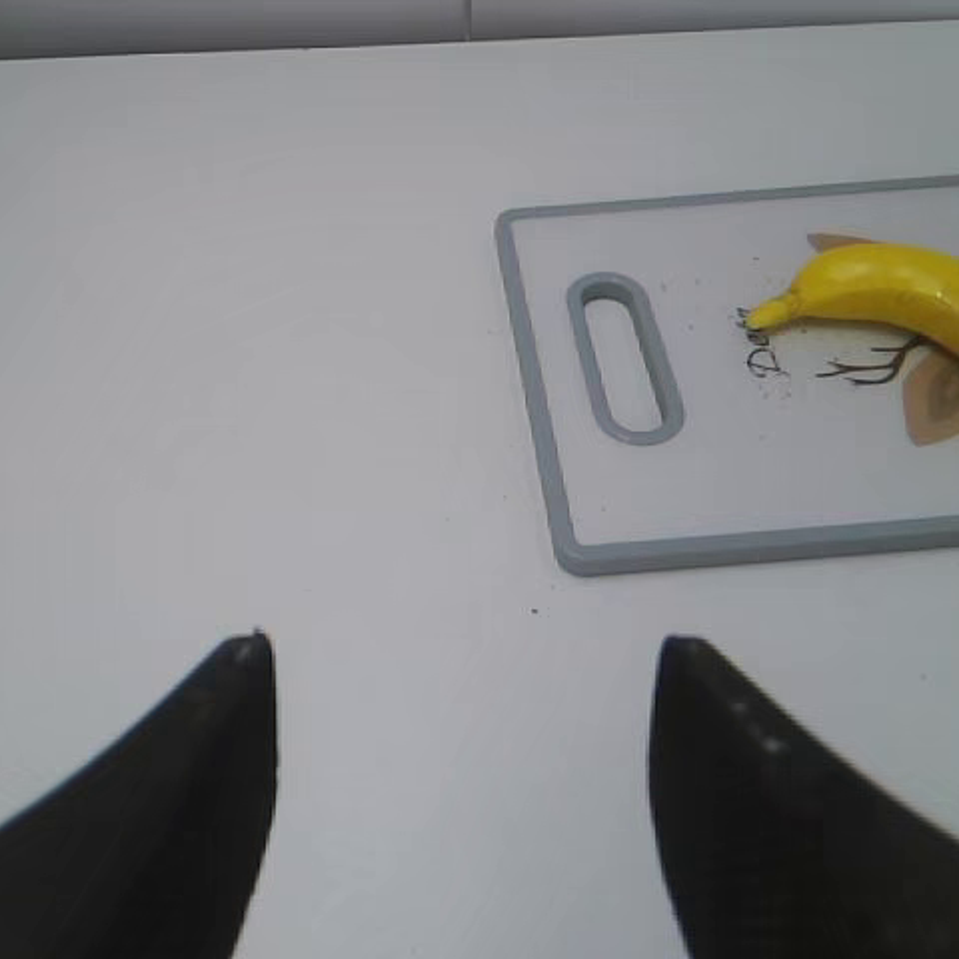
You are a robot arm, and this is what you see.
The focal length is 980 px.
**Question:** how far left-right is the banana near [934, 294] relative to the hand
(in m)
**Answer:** 0.212 meters to the right.

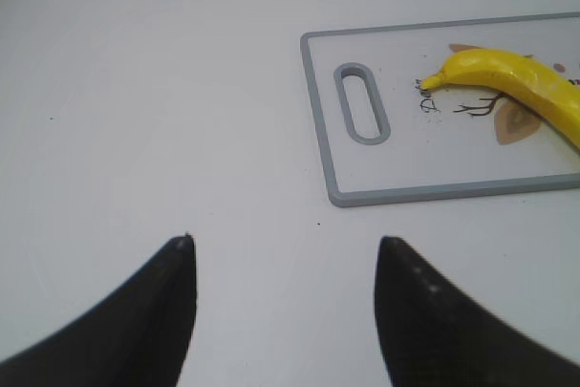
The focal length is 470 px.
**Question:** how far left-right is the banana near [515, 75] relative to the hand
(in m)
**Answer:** 0.216 meters to the right.

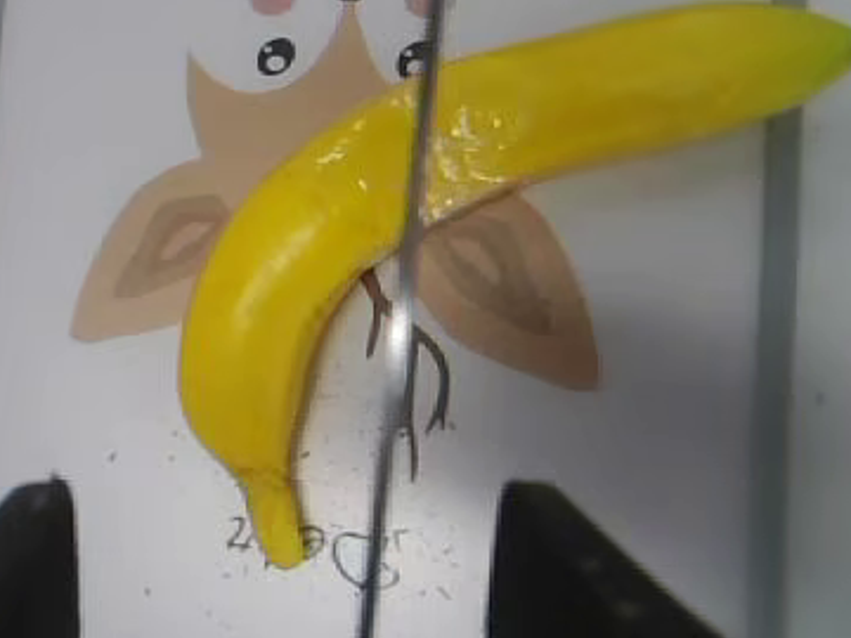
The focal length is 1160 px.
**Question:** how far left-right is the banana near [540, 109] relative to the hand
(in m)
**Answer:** 0.062 meters to the right.

